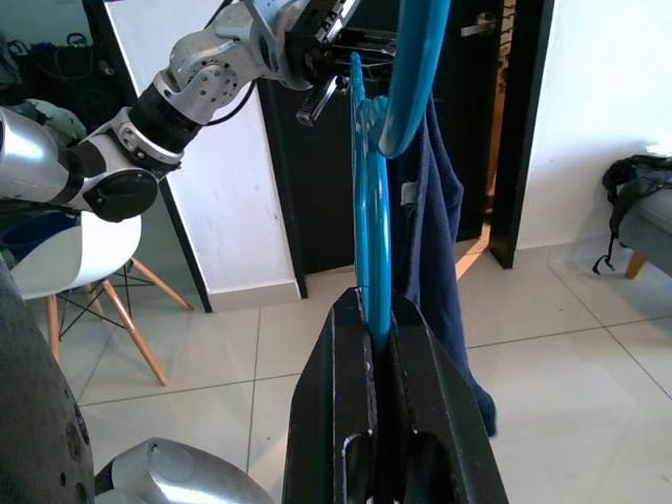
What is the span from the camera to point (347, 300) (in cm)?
8.7

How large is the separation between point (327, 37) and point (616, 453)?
44.15 inches

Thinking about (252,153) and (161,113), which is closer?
(161,113)

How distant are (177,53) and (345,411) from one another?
0.395 meters

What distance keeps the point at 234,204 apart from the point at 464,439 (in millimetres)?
1264

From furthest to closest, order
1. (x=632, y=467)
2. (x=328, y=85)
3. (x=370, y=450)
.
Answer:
(x=632, y=467), (x=328, y=85), (x=370, y=450)

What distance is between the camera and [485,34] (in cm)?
122.5

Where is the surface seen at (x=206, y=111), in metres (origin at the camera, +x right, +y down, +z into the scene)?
(-0.122, -0.127, 0.399)

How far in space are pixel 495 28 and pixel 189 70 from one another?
1145 mm

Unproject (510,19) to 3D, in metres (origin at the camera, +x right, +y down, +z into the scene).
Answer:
(0.504, -0.656, 1.218)

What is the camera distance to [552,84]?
119.7cm

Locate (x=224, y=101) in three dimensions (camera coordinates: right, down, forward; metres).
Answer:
(-0.105, -0.136, 0.396)

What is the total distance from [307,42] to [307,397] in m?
0.314

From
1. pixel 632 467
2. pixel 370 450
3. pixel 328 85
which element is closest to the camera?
pixel 370 450

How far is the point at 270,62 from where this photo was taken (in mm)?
357

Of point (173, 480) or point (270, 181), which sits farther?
point (270, 181)

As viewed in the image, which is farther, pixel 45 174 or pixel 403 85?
pixel 45 174

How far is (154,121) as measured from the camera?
396 millimetres

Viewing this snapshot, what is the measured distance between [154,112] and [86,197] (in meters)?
0.104

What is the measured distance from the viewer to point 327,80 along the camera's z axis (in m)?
0.343

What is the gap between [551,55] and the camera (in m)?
1.163

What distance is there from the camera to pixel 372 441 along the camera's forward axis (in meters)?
0.062

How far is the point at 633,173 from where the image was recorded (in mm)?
1237
